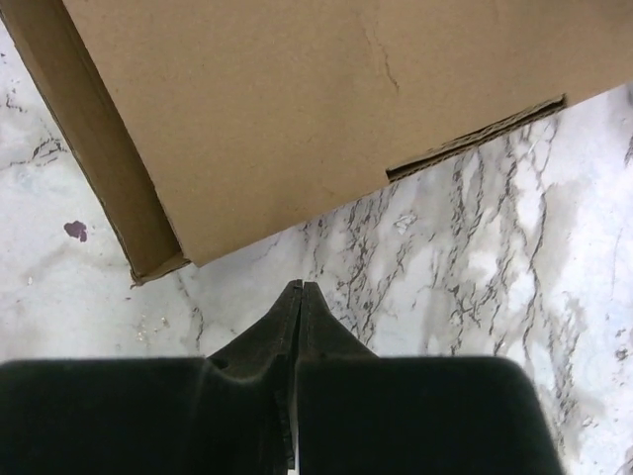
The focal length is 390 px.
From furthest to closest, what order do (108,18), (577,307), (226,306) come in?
1. (577,307)
2. (226,306)
3. (108,18)

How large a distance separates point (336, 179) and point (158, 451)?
0.087 meters

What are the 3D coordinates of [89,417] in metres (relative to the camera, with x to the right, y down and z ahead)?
(-0.018, 0.014, 0.030)

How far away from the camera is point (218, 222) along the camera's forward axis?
106 millimetres

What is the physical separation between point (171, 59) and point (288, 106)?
1.24 inches

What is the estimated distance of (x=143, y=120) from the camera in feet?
0.326

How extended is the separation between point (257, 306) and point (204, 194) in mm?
83

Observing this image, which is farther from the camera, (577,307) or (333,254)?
(577,307)

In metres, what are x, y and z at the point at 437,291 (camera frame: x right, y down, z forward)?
(0.057, 0.025, 0.187)

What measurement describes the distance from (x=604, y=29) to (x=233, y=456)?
14.4cm

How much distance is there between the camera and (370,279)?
0.593ft

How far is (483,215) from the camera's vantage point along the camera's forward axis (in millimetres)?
183

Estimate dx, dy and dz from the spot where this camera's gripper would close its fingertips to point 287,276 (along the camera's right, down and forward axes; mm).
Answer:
(-9, -3, 26)

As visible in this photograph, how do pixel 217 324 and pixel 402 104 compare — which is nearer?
pixel 402 104

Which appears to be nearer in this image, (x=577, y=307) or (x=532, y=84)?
(x=532, y=84)

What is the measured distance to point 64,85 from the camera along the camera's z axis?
0.098 m

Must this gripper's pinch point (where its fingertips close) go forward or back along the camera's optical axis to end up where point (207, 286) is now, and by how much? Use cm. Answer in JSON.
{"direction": "forward", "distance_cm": 2.2}

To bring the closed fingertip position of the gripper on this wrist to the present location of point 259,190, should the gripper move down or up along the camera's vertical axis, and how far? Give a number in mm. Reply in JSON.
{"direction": "up", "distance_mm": 33}

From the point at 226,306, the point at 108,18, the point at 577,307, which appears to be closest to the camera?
the point at 108,18

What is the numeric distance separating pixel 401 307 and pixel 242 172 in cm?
11.2

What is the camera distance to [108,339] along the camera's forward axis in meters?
0.169

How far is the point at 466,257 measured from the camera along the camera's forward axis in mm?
186

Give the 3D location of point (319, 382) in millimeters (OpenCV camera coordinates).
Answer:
(0, 12, 32)

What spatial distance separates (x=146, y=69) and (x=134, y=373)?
0.090 meters

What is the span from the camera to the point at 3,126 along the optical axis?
0.150 metres

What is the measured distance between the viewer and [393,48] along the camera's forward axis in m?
0.105

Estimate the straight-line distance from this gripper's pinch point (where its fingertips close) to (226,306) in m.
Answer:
0.045
